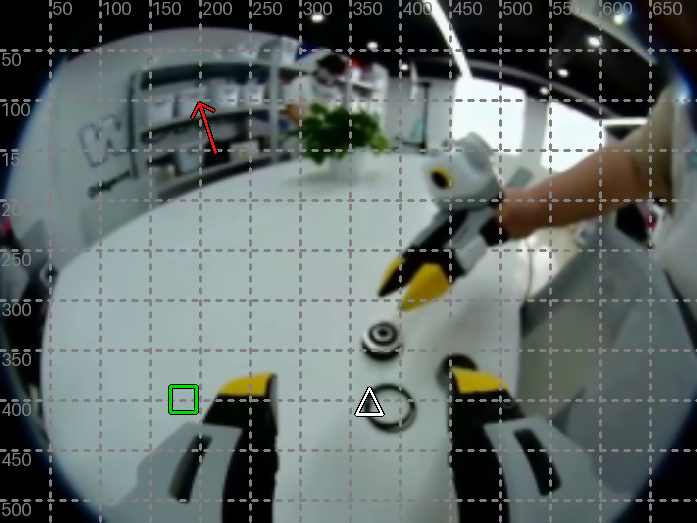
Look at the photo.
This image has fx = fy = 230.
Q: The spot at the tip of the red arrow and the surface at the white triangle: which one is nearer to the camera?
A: the surface at the white triangle
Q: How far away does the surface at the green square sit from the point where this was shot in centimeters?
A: 15.9 centimetres
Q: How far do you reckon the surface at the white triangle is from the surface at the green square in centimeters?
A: 19.3 centimetres
